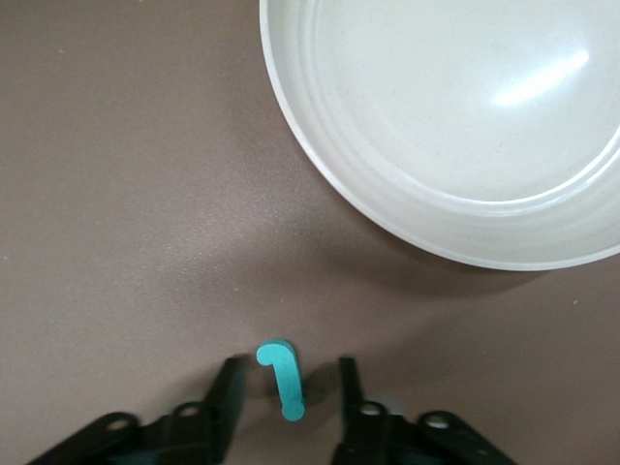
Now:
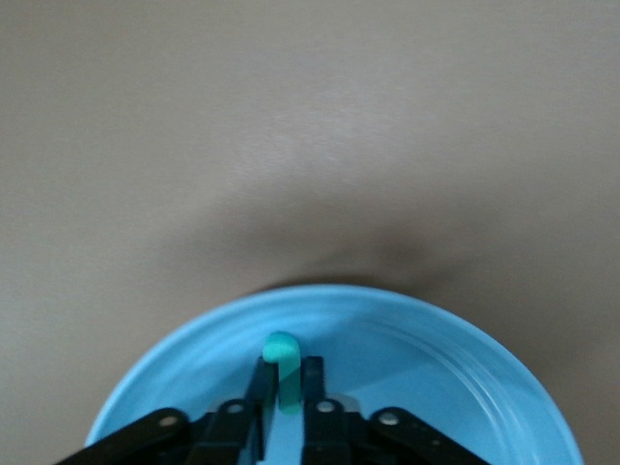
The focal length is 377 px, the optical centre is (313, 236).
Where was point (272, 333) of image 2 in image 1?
moved
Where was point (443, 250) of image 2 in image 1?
out of view
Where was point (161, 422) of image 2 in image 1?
on the gripper
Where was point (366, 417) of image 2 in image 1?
on the gripper
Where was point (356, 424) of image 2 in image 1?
on the gripper
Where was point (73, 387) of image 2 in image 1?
out of view
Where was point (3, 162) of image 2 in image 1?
out of view
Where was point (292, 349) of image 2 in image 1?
moved
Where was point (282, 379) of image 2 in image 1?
moved
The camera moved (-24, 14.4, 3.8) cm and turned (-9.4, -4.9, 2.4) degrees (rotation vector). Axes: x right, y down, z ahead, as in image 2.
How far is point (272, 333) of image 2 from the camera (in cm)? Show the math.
Match in image 1: it moved, so can't triangulate
Depth by eye ≈ 14.8 cm
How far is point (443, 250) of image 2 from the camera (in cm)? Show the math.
Match in image 1: out of view, so can't triangulate
Depth by eye ≈ 15.3 cm
